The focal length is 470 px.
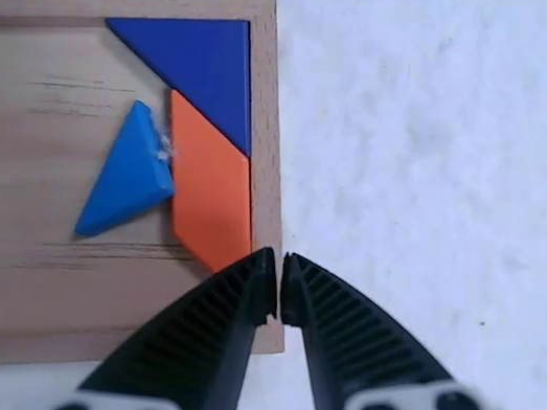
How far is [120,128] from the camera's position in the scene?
0.161m

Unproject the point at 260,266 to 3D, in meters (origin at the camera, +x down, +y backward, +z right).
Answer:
(0.015, -0.118, -0.003)

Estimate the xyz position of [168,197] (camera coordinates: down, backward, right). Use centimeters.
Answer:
(-0.3, -15.5, -3.4)

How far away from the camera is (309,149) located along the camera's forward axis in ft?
0.532

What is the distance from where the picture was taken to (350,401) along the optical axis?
0.077m

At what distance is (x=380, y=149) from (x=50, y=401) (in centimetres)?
12.2

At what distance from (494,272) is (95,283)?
5.23 inches

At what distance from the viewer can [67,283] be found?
15.7 cm

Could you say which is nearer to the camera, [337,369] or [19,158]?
[337,369]

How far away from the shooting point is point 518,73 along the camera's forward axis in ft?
0.542

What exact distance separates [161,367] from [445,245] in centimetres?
10.8

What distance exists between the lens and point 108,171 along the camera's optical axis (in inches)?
6.08

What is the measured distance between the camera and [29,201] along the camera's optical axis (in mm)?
159

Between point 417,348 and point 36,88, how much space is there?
0.474 ft

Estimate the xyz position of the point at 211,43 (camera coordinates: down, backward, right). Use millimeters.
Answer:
(-54, -158, -21)

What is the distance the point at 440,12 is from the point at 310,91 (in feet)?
0.187

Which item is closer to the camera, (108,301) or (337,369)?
(337,369)

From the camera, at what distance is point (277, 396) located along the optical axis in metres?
0.155

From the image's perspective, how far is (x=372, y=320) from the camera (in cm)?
9.9

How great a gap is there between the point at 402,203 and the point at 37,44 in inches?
5.30

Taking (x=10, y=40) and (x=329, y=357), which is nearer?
(x=329, y=357)
